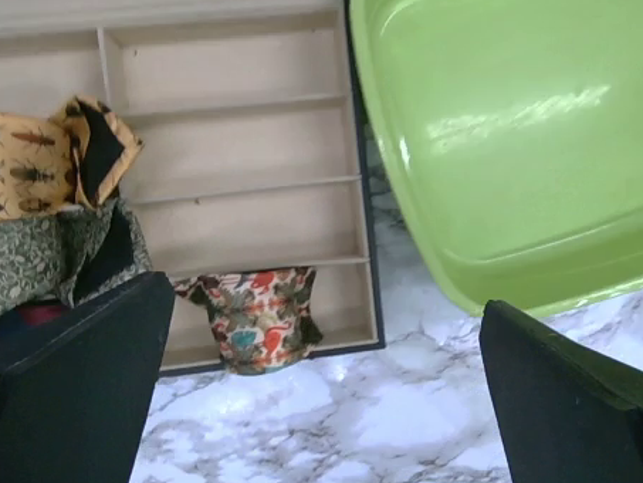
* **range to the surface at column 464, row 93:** 43 cm
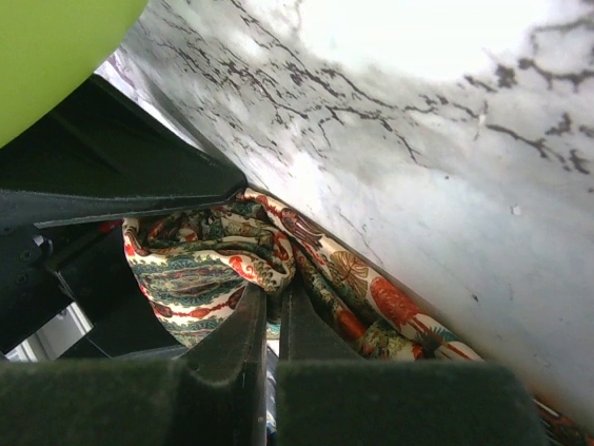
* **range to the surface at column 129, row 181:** 12 cm
